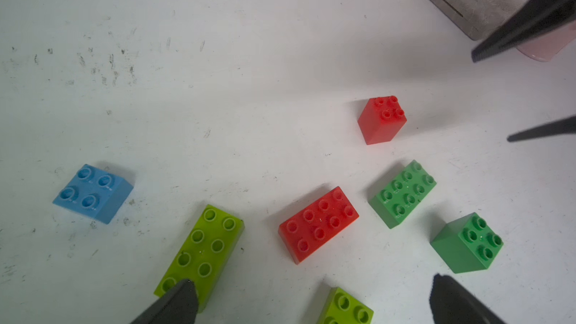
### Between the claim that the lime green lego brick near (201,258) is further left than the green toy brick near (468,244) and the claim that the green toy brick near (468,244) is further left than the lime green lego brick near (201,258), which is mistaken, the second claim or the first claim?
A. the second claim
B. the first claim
A

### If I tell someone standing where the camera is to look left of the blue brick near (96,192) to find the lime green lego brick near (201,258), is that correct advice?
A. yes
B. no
B

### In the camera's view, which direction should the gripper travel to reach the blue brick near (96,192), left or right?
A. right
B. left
B

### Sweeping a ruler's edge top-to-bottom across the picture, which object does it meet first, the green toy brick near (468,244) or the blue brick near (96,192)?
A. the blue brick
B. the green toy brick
A

